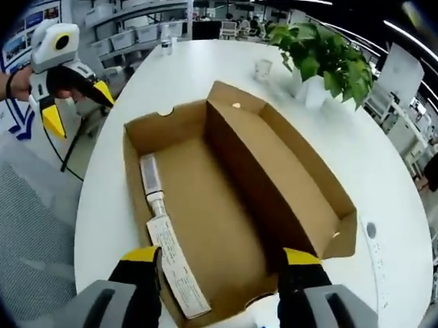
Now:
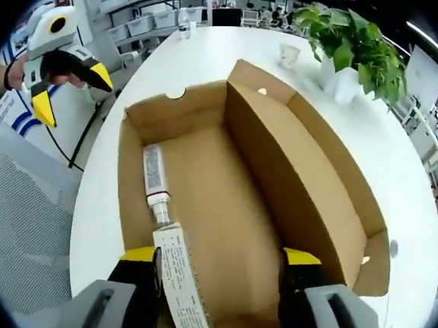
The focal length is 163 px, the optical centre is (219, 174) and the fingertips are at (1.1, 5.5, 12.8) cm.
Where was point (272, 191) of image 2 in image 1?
[249, 189]
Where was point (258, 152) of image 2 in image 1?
[235, 157]
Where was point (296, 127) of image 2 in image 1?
[268, 134]
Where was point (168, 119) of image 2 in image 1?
[159, 133]
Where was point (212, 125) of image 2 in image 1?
[196, 137]
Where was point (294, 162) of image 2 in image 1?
[265, 167]
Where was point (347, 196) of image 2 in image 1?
[318, 189]
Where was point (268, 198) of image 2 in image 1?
[246, 195]
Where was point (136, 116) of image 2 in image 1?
[133, 130]
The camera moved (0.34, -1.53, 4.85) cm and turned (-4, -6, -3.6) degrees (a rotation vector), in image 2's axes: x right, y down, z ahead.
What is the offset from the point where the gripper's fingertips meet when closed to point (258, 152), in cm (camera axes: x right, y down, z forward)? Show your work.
Same point in image 1: (235, 157)
Lens distortion: small
With the camera's turn undone = (235, 157) rotated by (4, 6, 3.6) degrees = (254, 147)
Parallax in y = 147 − 152 = -5 px, too small to triangulate
Estimated depth ≈ 19.1 cm
Right of the camera ≈ 4.7 cm
Down from the camera ≈ -2.7 cm
From the fingertips = (right, down, depth) − fingertips = (4.7, -2.7, 19.1) − (1.1, 5.5, 12.8) = (3.6, -8.2, 6.3) cm
Between the fingers? no
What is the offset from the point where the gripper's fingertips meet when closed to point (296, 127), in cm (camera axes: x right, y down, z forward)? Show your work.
Same point in image 1: (268, 134)
Lens distortion: too large to triangulate
Estimated depth ≈ 22.9 cm
Right of the camera ≈ 12.1 cm
Down from the camera ≈ -7.4 cm
From the fingertips = (right, down, depth) − fingertips = (12.1, -7.4, 22.9) − (1.1, 5.5, 12.8) = (11.0, -12.9, 10.1) cm
Between the fingers? no
